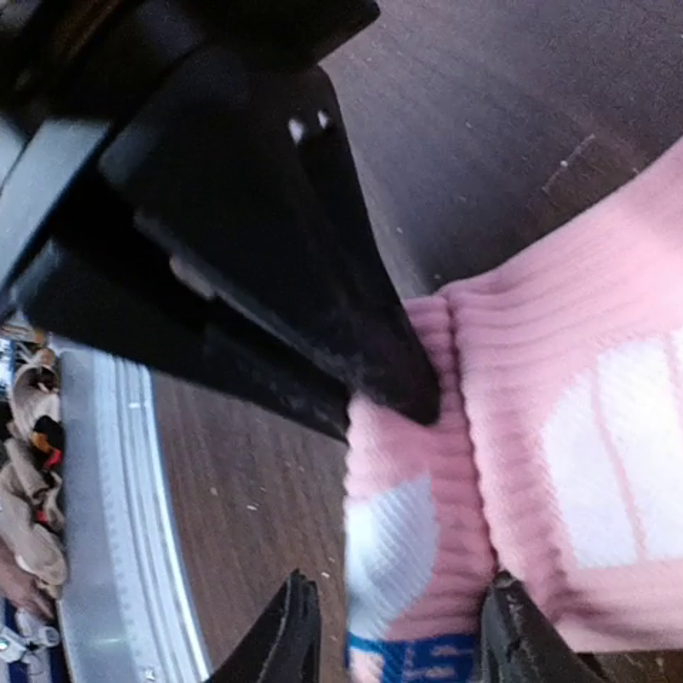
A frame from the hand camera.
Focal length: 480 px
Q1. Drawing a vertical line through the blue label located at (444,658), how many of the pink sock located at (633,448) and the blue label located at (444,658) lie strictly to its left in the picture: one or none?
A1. None.

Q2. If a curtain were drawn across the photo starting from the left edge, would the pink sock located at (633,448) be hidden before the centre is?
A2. No.

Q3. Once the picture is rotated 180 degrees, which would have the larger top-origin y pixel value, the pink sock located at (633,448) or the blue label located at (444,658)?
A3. The pink sock.

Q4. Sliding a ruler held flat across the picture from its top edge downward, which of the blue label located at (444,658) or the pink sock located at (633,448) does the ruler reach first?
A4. The pink sock.

